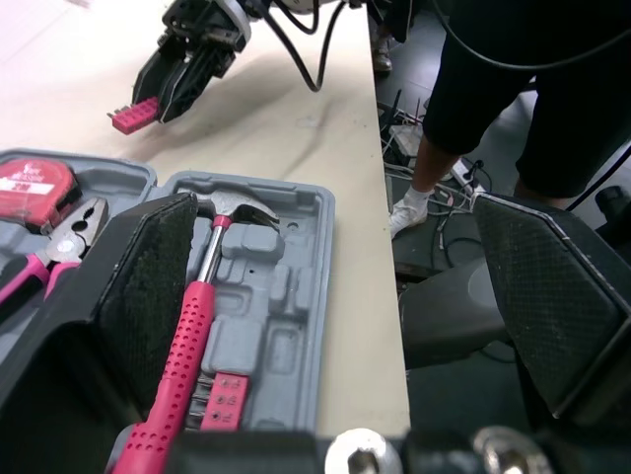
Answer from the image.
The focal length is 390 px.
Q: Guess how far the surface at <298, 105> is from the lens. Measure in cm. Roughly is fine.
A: 40 cm.
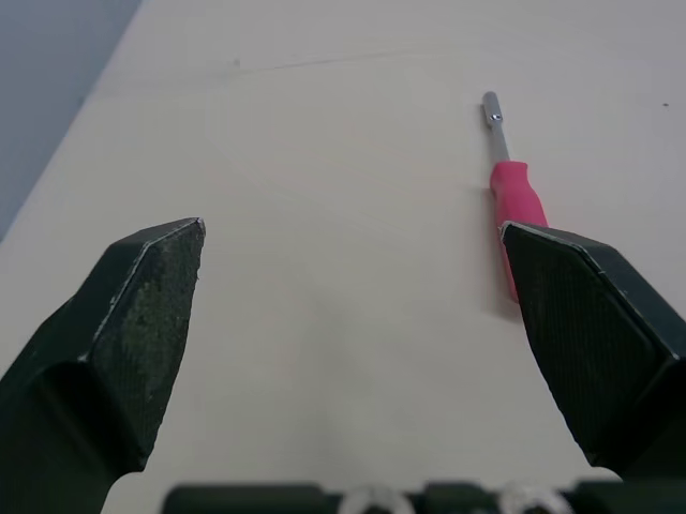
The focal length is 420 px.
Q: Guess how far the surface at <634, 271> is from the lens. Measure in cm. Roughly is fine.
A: 7 cm.
